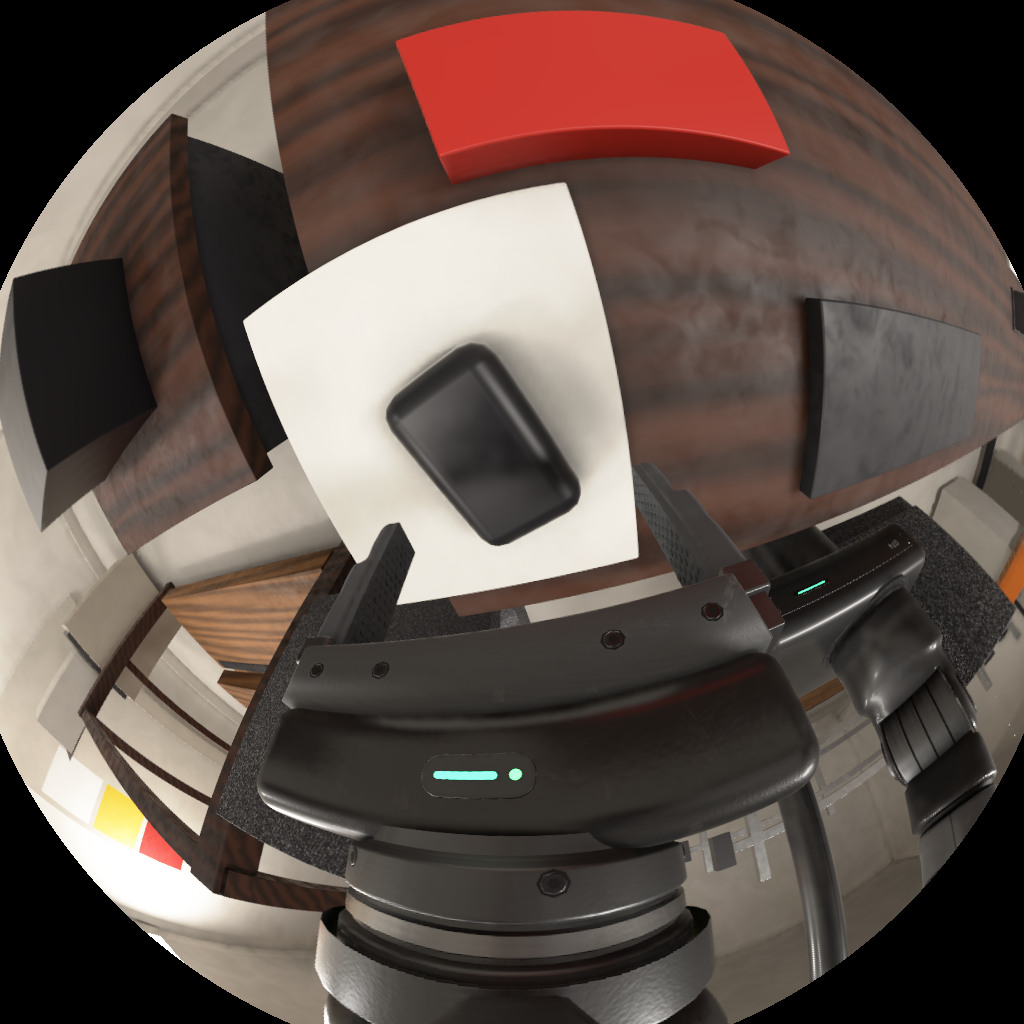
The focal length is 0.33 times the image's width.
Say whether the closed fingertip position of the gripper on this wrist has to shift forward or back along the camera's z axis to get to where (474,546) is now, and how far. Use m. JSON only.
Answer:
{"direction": "forward", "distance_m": 0.086}

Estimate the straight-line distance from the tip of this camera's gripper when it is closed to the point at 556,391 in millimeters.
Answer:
79

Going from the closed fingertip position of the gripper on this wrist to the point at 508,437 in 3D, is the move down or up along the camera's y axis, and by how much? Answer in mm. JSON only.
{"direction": "up", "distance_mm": 38}

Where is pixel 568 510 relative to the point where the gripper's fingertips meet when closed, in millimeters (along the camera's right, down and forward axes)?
(32, -1, 41)

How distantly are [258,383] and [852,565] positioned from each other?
815 millimetres

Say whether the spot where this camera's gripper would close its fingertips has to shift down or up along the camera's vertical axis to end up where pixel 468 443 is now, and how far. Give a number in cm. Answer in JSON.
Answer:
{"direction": "up", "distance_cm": 3.5}

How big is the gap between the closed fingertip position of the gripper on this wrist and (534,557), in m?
0.10

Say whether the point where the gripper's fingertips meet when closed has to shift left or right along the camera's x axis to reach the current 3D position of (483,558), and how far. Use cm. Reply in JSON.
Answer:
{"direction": "left", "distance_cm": 2.3}

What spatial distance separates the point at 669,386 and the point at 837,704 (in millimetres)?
6862

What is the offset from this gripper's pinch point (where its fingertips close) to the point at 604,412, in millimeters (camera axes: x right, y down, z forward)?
(53, -59, 34)

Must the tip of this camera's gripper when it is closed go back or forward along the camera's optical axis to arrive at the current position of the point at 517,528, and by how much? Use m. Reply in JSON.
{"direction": "forward", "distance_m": 0.042}

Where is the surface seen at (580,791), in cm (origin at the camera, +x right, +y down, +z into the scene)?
(1.0, 4.0, 3.6)

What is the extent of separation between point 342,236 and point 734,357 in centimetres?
25.4

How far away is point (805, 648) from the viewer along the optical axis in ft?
0.81

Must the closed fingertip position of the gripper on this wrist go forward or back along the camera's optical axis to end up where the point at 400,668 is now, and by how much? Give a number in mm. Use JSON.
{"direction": "back", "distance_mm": 89}

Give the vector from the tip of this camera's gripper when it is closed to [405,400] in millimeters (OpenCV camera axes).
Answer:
(-56, -57, 5)

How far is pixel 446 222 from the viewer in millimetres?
131

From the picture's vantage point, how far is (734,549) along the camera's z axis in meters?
0.08

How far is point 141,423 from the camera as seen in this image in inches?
10.26

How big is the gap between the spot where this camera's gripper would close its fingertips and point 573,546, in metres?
0.10
